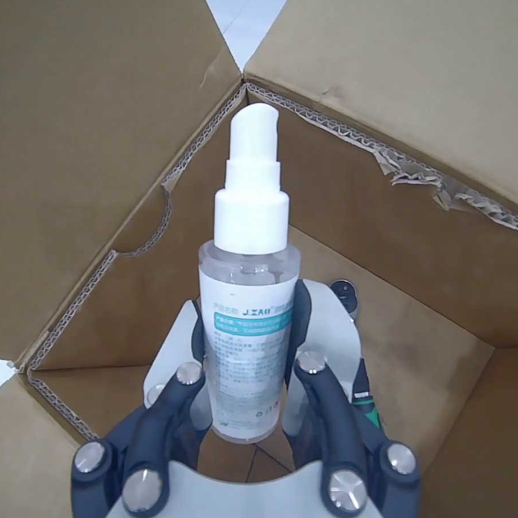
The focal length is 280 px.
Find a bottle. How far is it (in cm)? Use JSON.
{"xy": [249, 266], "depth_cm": 9.2}
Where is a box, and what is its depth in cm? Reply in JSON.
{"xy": [455, 155], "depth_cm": 14.9}
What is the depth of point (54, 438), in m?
0.140
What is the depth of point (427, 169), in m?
0.153
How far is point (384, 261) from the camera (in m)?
0.257
